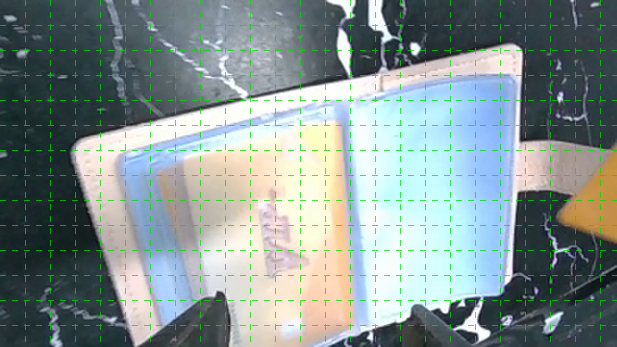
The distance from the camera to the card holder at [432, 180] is 22.2cm.
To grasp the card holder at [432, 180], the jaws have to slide right.
